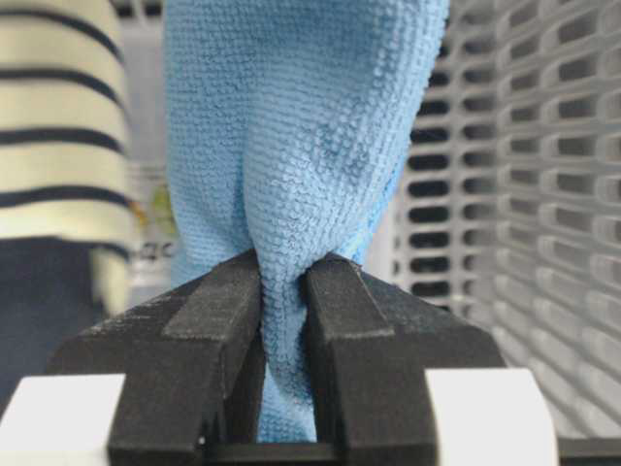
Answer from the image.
Compare the spot at [489, 220] with the spot at [573, 216]: which one is closer to the camera? the spot at [573, 216]
What's the camera depth reading for the spot at [402, 266]? Roughly is fine. 337 millimetres
is the spot at [520, 281] more distant from the lens than the spot at [74, 95] yes
What's the spatial distance between the spot at [402, 266] and the spot at [49, 87]? Roughly is fine. 202 millimetres
distance camera the spot at [77, 166]
Roughly is fine. 216 millimetres
